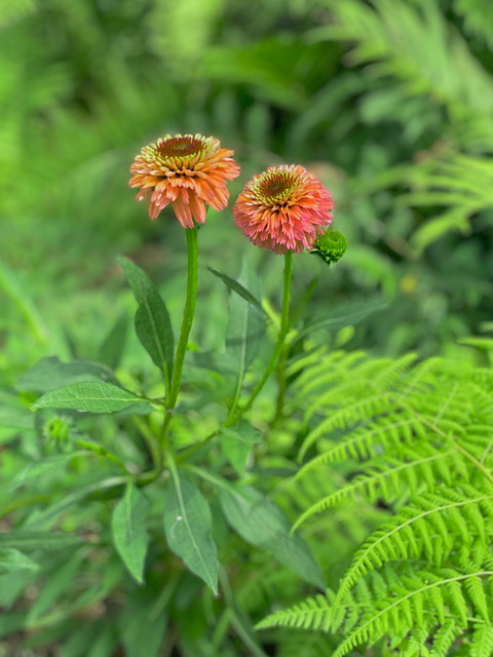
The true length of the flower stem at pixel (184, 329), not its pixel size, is 13.5 centimeters.
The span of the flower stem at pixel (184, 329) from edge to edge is 0.5 centimeters.
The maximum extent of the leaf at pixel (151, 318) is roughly 9.3 centimeters.
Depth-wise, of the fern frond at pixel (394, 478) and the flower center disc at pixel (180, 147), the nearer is the flower center disc.
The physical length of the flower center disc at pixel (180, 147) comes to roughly 2.6 centimeters.
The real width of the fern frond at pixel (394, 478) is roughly 2.6 centimeters.
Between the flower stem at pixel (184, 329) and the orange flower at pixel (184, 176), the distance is 9.7 centimeters.
